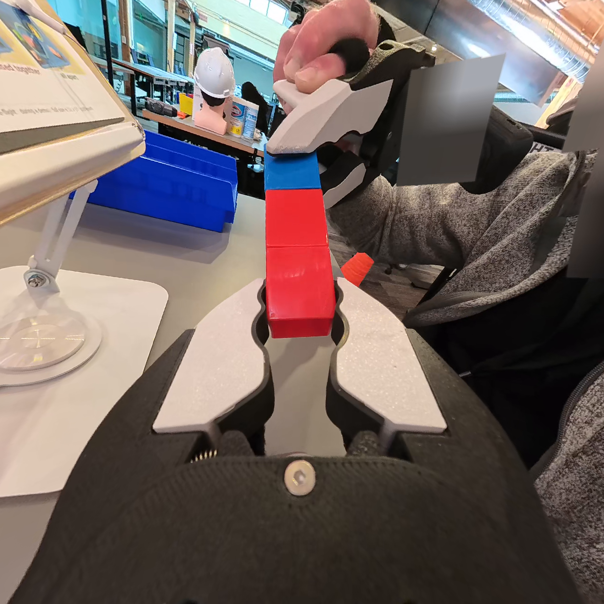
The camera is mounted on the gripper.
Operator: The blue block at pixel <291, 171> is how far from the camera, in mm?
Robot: About 143 mm from the camera.
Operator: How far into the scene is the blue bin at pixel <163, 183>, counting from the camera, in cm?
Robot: I'd say 42.3 cm.
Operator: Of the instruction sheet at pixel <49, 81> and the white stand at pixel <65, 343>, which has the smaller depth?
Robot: Should be the instruction sheet.
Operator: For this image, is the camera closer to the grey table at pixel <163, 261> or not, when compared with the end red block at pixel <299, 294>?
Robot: no
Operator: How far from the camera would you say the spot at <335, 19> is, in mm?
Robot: About 143 mm from the camera.
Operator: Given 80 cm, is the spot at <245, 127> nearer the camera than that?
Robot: no
